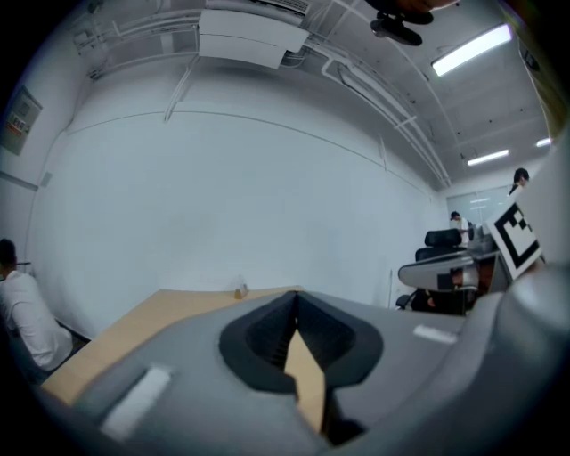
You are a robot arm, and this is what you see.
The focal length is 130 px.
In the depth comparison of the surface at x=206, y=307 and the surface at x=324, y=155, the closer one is the surface at x=206, y=307.
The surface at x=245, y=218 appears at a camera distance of eighty-nine centimetres.
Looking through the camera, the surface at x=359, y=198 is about one hundred thirty-two centimetres away.
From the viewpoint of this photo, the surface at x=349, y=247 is one hundred nineteen centimetres away.
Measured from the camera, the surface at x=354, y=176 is one hundred thirty-four centimetres away.
